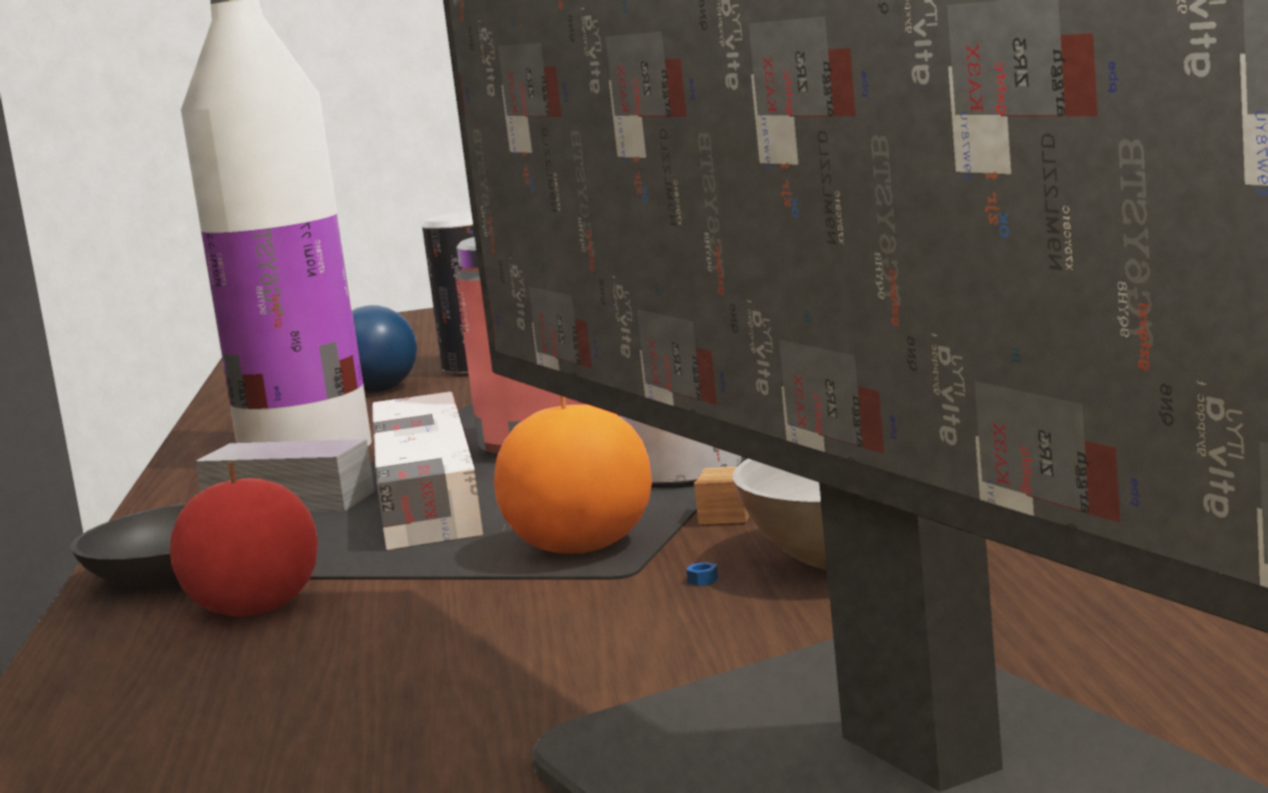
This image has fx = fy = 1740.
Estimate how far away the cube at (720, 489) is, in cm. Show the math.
Real span ≈ 2.9 cm
Endpoints: (718, 468), (724, 525)
Apparent span = √((724 - 718)² + (525 - 468)²) = 57 px
Depth = focal length × real span / apparent span = 1740 × 2.9 / 57 = 88.5 cm
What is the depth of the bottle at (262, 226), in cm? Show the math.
Real span ≈ 8.7 cm
Endpoints: (201, 236), (337, 215)
Apparent span = √((337 - 201)² + (236 - 215)²) = 138 px
Depth = focal length × real span / apparent span = 1740 × 8.7 / 138 = 109.7 cm
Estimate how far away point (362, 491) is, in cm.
101.7
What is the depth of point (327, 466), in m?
0.993
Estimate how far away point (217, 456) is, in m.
1.024
